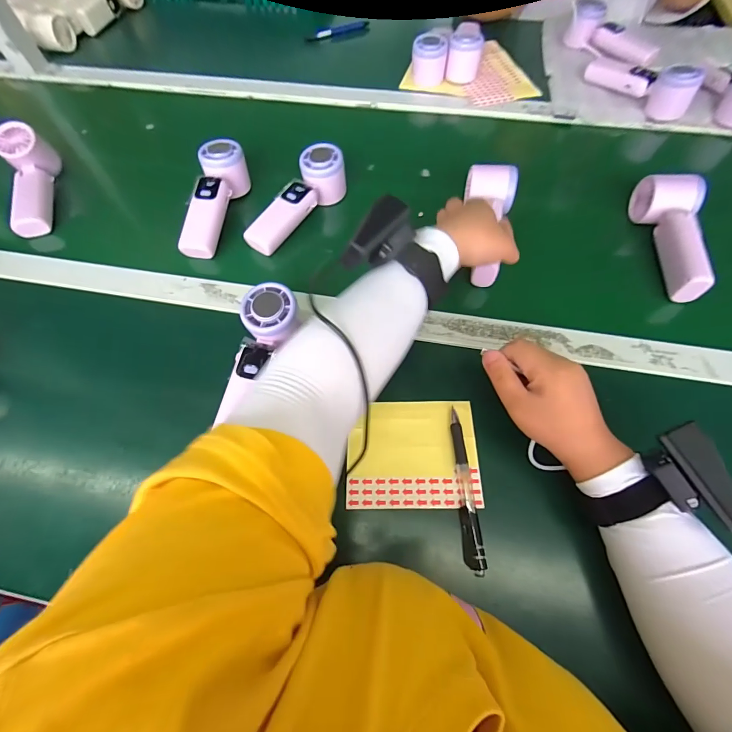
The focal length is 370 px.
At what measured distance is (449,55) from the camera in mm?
611

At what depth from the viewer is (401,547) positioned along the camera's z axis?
314mm

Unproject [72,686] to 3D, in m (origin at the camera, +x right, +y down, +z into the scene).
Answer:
(-0.081, 0.089, 0.102)

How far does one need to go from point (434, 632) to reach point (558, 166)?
90.3cm

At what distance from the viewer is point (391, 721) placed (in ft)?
0.503

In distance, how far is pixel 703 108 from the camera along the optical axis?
22.76 inches

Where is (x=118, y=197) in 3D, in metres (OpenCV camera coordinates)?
(-0.617, -0.419, 0.921)

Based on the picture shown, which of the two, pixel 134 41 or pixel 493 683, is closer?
pixel 493 683

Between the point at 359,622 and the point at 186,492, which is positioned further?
the point at 359,622

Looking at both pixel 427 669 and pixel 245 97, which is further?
pixel 245 97

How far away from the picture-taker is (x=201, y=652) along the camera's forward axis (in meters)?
0.117

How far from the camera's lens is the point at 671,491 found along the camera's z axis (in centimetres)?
25.6

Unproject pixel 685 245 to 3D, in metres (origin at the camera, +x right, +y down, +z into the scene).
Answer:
(0.351, -0.133, 0.406)

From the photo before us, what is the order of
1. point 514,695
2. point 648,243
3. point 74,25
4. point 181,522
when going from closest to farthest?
1. point 181,522
2. point 514,695
3. point 648,243
4. point 74,25

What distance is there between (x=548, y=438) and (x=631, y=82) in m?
0.640

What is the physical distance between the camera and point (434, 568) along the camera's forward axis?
30.7 centimetres

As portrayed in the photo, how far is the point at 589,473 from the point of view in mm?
283

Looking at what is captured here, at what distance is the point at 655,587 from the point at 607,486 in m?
0.068

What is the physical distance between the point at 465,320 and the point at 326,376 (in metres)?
0.224

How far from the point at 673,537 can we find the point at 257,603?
27.7 cm

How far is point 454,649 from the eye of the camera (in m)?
0.202

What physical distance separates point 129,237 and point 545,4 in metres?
1.072

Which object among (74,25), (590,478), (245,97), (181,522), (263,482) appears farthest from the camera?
(74,25)
